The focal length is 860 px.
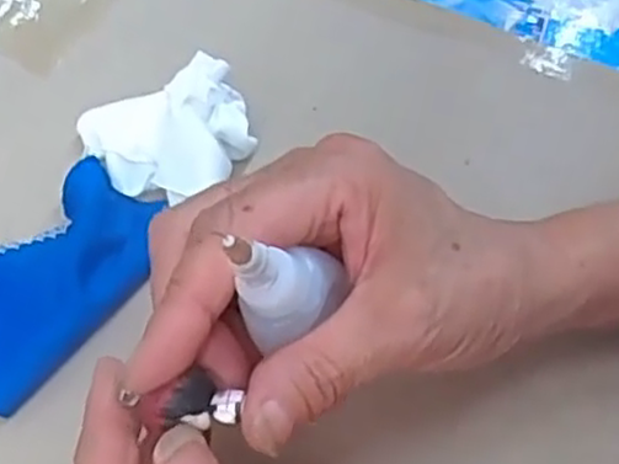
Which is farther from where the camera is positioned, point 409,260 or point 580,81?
point 580,81

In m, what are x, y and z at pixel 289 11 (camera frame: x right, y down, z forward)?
(-0.010, -0.107, 0.421)

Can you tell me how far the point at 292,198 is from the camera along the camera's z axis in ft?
0.744

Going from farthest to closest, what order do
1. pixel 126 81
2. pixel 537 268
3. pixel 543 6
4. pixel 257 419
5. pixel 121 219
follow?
pixel 543 6, pixel 126 81, pixel 121 219, pixel 537 268, pixel 257 419

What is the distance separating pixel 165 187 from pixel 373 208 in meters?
0.128

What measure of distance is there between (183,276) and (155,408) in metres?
0.034

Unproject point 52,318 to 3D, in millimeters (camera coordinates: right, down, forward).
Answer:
(-92, 31, 311)

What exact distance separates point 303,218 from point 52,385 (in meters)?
0.129

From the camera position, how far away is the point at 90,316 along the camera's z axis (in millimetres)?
309

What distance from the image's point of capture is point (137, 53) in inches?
15.63

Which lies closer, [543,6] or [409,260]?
[409,260]

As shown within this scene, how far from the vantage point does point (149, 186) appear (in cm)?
34.3

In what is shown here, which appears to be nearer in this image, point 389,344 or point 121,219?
point 389,344

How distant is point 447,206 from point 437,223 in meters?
0.010

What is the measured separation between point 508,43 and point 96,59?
196mm

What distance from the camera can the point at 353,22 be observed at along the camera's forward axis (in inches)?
16.61

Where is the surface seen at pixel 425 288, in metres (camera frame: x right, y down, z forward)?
(0.032, 0.015, 0.235)

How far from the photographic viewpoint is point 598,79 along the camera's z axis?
0.411 metres

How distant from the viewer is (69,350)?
30.5cm

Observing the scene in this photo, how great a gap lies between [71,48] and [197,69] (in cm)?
7.3

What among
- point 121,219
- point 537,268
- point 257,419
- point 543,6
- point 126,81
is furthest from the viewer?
point 543,6

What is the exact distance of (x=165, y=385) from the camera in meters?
0.220

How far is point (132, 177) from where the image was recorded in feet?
1.140
